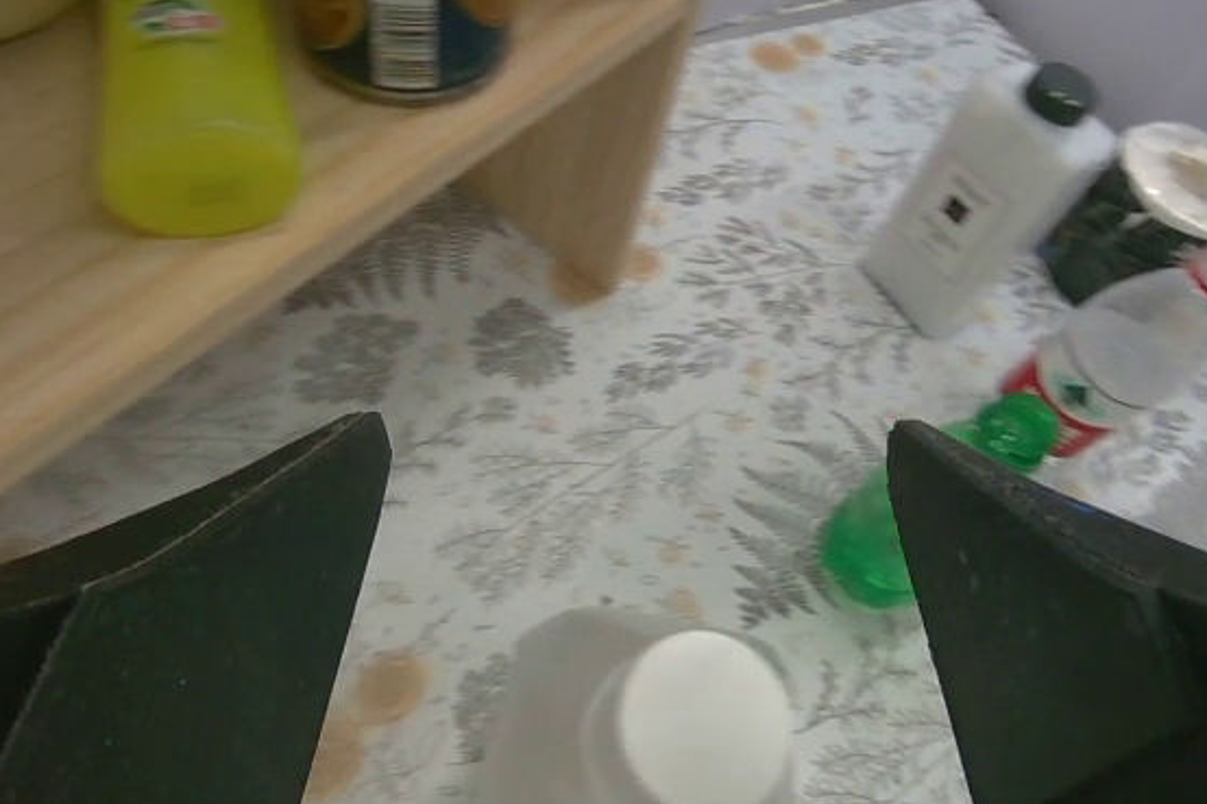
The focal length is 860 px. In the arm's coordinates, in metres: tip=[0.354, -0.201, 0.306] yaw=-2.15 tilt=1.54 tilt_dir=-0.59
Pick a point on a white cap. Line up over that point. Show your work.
White cap: at (700, 720)
Where the gripper would land: (498, 765)
Error right in the picture ≈ 0.027 m
Error up in the picture ≈ -0.032 m (measured in the arm's xy plane; from this camera angle, the point appears above the landing spot)
Picture right, in the arm's axes = (cos(yaw), sin(yaw)) = (cos(-2.15), sin(-2.15)) = (-0.547, -0.837)
Picture up, in the arm's axes = (-sin(yaw), cos(yaw)) = (0.837, -0.547)
Move = error right × picture right + error up × picture up = 0.027 × (-0.547, -0.837) + (-0.032) × (0.837, -0.547) = (-0.042, -0.005) m
Goal = tip + move = (0.354, -0.201) + (-0.042, -0.005) = (0.312, -0.206) m
Length of the move = √((-0.042)² + (-0.005)²) = 0.042 m
Lined up to begin with (within 0.02 m)? 0.042 ≥ 0.02, so no
